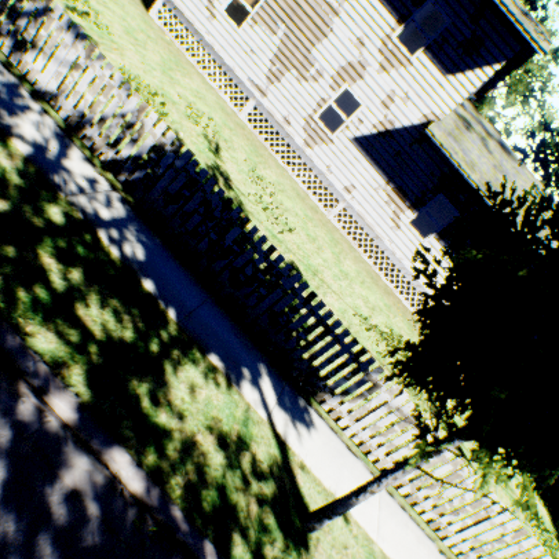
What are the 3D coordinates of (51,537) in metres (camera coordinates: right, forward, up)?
(-1.70, 3.27, -1.93)

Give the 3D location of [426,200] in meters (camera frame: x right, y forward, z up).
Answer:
(5.19, 15.59, 2.79)

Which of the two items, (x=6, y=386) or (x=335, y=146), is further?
(x=335, y=146)

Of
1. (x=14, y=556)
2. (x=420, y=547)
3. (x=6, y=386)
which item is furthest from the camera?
(x=420, y=547)

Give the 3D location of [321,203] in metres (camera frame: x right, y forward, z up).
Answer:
(1.60, 16.66, 2.88)

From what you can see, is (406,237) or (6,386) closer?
(6,386)

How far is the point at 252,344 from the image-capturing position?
6.86 meters

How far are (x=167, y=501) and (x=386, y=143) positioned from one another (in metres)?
14.1

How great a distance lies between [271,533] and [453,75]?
14.6 meters

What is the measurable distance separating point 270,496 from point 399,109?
13.6 metres

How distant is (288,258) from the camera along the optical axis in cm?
1084

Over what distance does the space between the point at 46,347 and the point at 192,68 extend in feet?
48.4

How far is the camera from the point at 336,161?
52.6 ft

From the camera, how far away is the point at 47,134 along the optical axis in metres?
6.45

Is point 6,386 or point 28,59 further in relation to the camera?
point 28,59

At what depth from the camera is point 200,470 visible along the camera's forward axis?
4.54m

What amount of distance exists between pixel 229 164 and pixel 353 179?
5655 millimetres

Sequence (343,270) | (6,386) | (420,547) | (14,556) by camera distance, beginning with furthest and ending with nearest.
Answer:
(343,270) → (420,547) → (6,386) → (14,556)

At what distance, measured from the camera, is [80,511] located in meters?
3.54

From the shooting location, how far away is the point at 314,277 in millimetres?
11355

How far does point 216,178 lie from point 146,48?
5.88 m

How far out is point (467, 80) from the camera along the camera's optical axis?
1430 centimetres

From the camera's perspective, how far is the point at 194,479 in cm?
441
